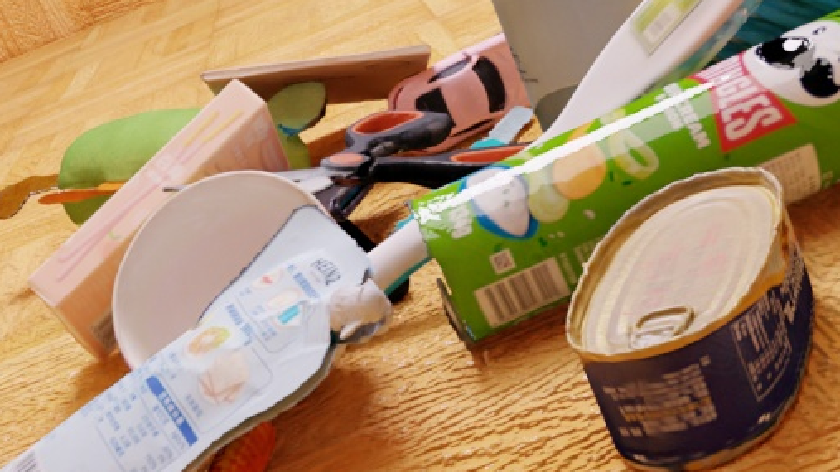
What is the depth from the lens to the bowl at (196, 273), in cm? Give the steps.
Edges: (121, 353), (310, 194)
Actual size across the view ≈ 11.4 cm
Size in pixels = √((310 - 121)² + (353 - 194)²) = 247 px
Focal length ≈ 1520 px
Distance from the camera = focal length · actual size / size in pixels = 1520 · 11.4 / 247 = 70.2 cm
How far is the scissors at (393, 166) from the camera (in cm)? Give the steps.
Edges: (283, 173), (531, 112)
Actual size across the view ≈ 14.0 cm
Size in pixels = √((531 - 283)² + (173 - 112)²) = 255 px
Distance from the camera = focal length · actual size / size in pixels = 1520 · 14.0 / 255 = 83.5 cm
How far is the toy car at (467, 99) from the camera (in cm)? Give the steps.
Edges: (389, 109), (507, 42)
Actual size across the view ≈ 8.8 cm
Size in pixels = √((507 - 389)² + (109 - 42)²) = 136 px
Distance from the camera = focal length · actual size / size in pixels = 1520 · 8.8 / 136 = 98.4 cm
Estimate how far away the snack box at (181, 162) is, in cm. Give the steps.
Edges: (268, 112), (61, 321)
Actual size across the view ≈ 16.2 cm
Size in pixels = √((268 - 61)² + (321 - 112)²) = 294 px
Distance from the camera = focal length · actual size / size in pixels = 1520 · 16.2 / 294 = 83.8 cm
